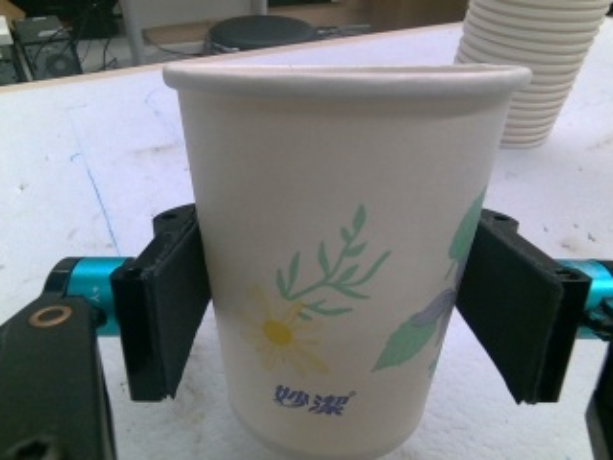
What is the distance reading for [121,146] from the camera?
0.24m

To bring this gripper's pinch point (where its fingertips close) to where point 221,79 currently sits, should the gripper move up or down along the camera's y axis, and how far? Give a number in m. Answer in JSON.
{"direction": "up", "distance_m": 0.030}

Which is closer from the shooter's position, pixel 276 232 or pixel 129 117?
pixel 276 232

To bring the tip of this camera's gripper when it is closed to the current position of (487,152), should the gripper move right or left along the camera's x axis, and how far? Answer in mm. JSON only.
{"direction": "right", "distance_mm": 25}

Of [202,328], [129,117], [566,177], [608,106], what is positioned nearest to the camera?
[202,328]

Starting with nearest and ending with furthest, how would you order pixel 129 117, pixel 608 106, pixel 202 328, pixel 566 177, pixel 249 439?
pixel 249 439 < pixel 202 328 < pixel 566 177 < pixel 129 117 < pixel 608 106

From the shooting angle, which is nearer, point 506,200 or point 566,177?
point 506,200

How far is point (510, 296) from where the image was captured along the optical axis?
0.08 meters

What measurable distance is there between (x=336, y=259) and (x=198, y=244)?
0.112 feet

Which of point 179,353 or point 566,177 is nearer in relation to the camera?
point 179,353

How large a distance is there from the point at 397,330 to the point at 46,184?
0.20 metres

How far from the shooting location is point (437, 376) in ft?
0.47

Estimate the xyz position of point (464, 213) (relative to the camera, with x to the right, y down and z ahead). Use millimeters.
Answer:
(28, -3, 75)

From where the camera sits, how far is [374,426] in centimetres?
9.0

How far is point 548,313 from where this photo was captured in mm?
71

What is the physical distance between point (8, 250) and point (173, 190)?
0.251 feet

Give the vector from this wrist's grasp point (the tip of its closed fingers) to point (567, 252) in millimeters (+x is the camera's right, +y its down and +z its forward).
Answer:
(114, 3, 80)

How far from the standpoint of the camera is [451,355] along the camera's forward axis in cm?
14.8

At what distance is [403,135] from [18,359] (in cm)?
6.1

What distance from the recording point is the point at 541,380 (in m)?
0.07

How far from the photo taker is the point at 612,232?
0.21m

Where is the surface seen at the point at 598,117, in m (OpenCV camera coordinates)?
(0.214, -0.082, 0.310)

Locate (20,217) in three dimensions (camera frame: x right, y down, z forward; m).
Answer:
(-0.134, -0.006, 0.189)

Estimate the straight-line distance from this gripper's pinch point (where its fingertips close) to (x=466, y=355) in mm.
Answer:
71

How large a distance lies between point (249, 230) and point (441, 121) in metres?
0.04

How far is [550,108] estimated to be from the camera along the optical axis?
0.26 m

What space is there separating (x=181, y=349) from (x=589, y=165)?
27.0 centimetres
